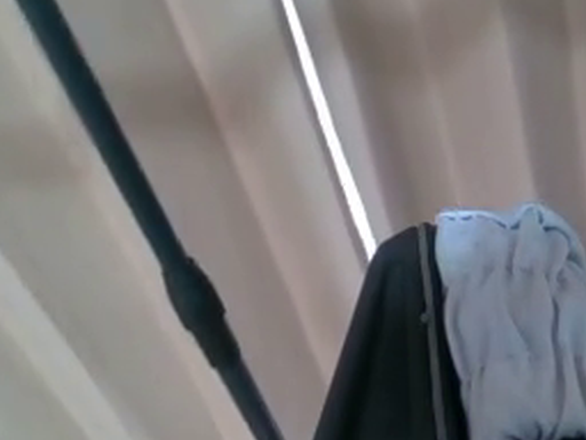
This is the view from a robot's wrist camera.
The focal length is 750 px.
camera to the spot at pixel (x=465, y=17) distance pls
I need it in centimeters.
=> 74.6 centimeters from the camera.
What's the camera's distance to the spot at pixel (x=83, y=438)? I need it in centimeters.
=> Approximately 112.8 centimeters.
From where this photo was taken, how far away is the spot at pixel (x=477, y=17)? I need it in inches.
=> Maybe 29.3 inches.
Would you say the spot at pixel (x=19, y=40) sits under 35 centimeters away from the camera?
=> no
